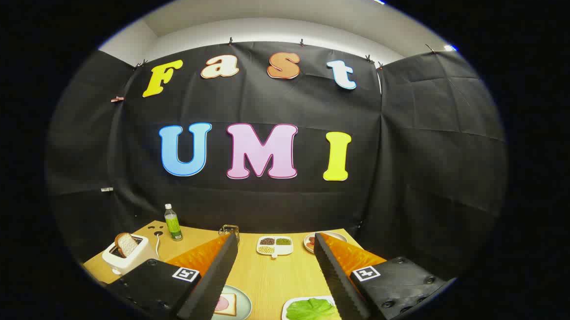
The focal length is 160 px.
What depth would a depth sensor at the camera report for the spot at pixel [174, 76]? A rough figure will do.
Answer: 717 millimetres
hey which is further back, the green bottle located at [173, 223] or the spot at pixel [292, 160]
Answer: the spot at pixel [292, 160]
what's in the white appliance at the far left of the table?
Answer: Looks like a slice of bread
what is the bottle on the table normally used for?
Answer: It's used to hold a drink.
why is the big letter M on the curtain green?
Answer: The M isn't green, it's pinkish purple.
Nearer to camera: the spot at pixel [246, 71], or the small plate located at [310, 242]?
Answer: the small plate located at [310, 242]
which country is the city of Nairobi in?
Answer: Kenya
